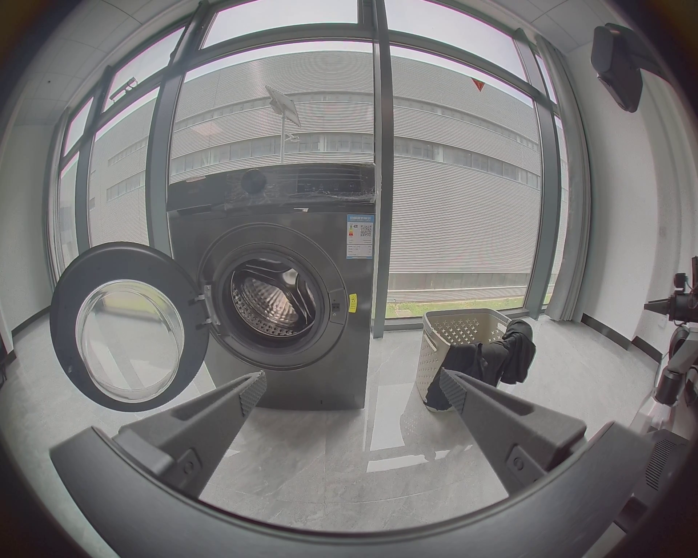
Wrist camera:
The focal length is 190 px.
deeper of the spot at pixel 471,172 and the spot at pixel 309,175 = spot at pixel 471,172
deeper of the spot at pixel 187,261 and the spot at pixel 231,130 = spot at pixel 231,130
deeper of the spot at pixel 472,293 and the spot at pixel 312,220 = spot at pixel 472,293
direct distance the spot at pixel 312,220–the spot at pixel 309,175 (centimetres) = 11.0
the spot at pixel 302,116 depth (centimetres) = 87.8
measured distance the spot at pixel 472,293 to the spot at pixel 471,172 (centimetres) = 87.6
